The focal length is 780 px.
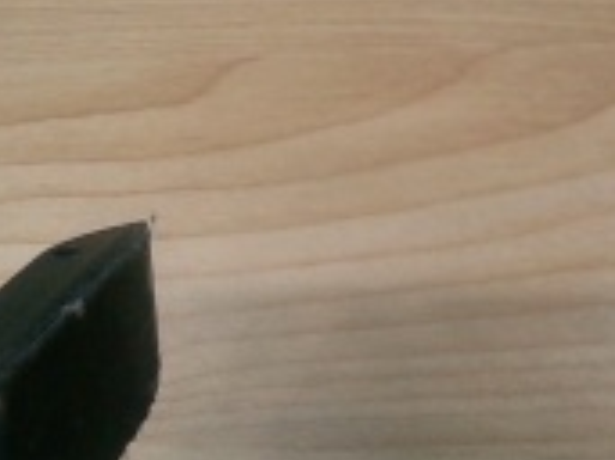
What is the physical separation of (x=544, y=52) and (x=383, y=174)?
0.148 feet

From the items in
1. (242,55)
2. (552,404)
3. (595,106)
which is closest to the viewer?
(552,404)

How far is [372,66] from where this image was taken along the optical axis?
16.6 cm

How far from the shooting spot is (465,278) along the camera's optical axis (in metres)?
0.13

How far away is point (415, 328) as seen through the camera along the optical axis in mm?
127

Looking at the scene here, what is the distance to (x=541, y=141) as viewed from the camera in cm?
14.5

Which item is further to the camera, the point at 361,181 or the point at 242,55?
the point at 242,55

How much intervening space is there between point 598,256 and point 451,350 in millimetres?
30

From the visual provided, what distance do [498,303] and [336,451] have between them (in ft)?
0.12

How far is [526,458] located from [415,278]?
0.04 m

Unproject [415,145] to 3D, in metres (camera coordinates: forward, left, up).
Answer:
(0.150, -0.021, 0.016)

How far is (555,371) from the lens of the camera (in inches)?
4.64

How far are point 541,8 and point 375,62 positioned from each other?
0.04m

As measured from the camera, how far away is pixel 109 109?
0.17m

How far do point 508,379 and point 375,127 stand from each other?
6.0 centimetres

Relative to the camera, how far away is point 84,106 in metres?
0.18

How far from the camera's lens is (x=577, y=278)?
126 millimetres

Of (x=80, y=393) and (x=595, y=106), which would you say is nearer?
(x=80, y=393)

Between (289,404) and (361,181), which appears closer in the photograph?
(289,404)

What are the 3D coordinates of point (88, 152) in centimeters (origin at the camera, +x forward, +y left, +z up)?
(16.7, 4.5, 1.6)

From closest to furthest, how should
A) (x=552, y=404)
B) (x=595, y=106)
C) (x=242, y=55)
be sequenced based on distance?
(x=552, y=404)
(x=595, y=106)
(x=242, y=55)

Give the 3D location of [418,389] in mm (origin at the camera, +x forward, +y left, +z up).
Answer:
(121, -18, -25)

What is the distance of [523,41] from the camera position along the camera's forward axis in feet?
0.53
